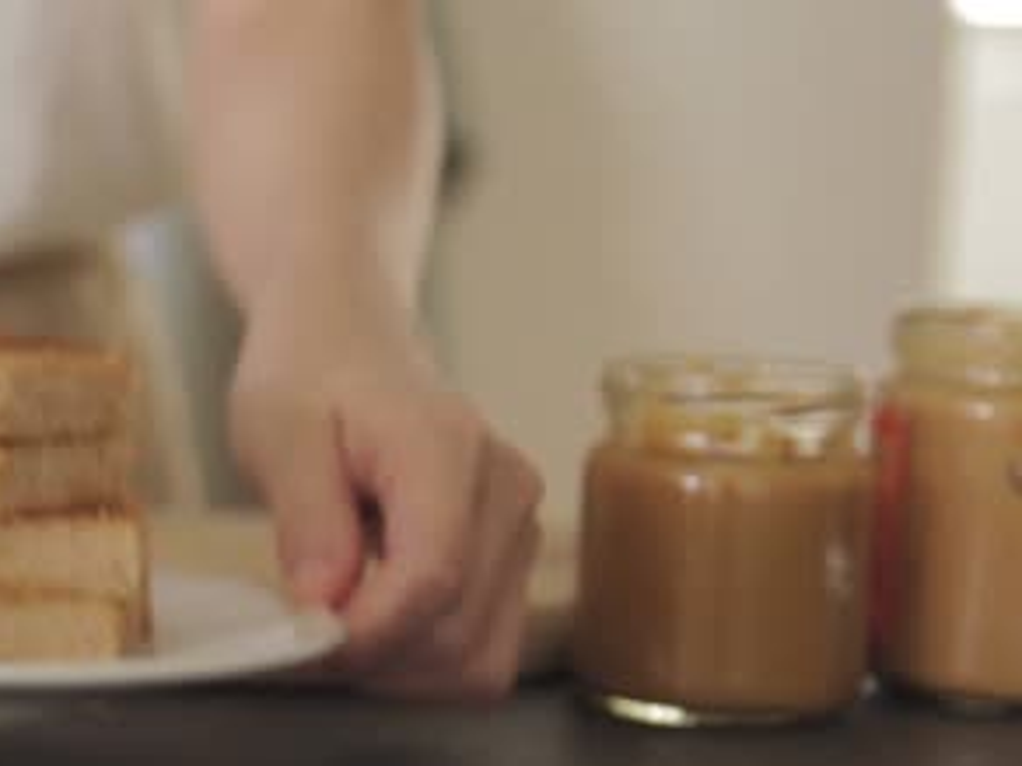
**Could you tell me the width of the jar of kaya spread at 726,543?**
about 7.7 centimetres

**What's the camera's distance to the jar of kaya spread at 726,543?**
about 99.1 centimetres

